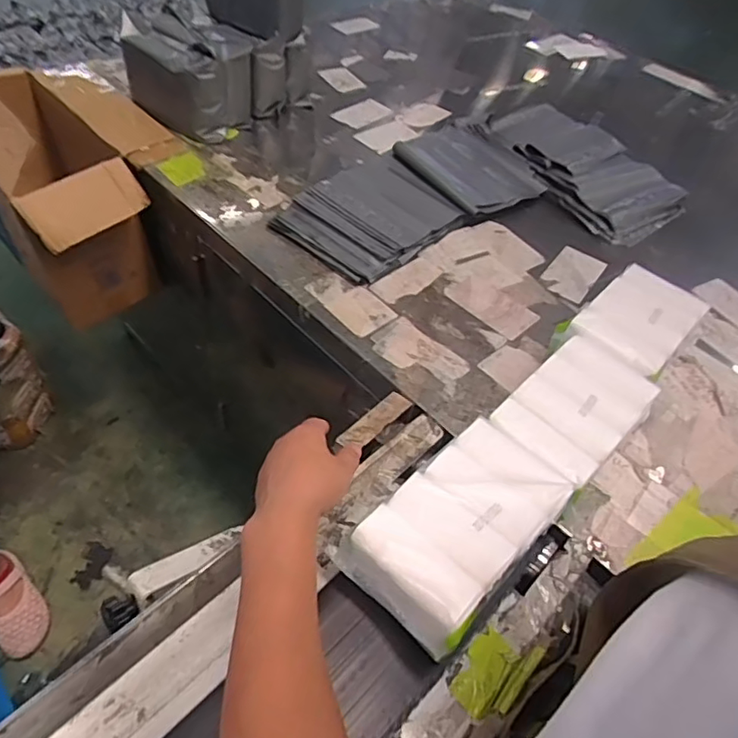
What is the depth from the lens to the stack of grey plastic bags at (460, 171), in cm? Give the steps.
Opposite edges: (393, 147), (546, 189)
Physical size parallel to the image plane ≈ 30.6 cm
Size in the image = √((546 − 393)² + (189 − 147)²) = 159 px
Focal length ≈ 560 px
Depth = focal length × physical size / size in the image = 560 × 30.6 / 159 = 107.8 cm
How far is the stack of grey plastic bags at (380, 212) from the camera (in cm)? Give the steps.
Opposite edges: (270, 226), (467, 217)
Physical size parallel to the image plane ≈ 33.4 cm
Size in the image = √((467 − 270)² + (226 − 217)²) = 197 px
Depth = focal length × physical size / size in the image = 560 × 33.4 / 197 = 94.9 cm
